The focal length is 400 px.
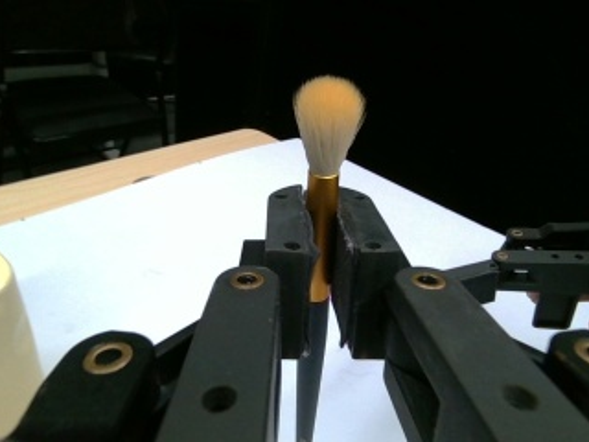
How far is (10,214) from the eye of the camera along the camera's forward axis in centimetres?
38.5

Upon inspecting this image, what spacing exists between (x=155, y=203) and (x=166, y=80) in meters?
1.026

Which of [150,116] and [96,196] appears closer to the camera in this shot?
[96,196]

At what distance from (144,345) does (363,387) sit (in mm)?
242

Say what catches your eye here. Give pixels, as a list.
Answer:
- brush (328, 120)

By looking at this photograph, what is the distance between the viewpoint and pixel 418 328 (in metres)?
0.066

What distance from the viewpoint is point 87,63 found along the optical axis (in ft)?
4.953

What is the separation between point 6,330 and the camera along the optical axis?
16.1 cm

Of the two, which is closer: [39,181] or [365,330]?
[365,330]

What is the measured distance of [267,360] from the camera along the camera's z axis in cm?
5.7

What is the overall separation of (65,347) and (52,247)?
4.28 inches

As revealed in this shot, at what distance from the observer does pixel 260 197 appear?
456 mm

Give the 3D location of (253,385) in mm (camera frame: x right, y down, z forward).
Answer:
(-5, 22, 53)

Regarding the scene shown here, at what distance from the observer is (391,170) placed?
1193 mm

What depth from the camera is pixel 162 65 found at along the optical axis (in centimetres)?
116.4

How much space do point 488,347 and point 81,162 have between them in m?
1.746

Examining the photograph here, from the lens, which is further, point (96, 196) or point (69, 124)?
point (69, 124)

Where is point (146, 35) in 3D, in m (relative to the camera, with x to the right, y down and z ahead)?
(-0.404, -0.505, 1.082)
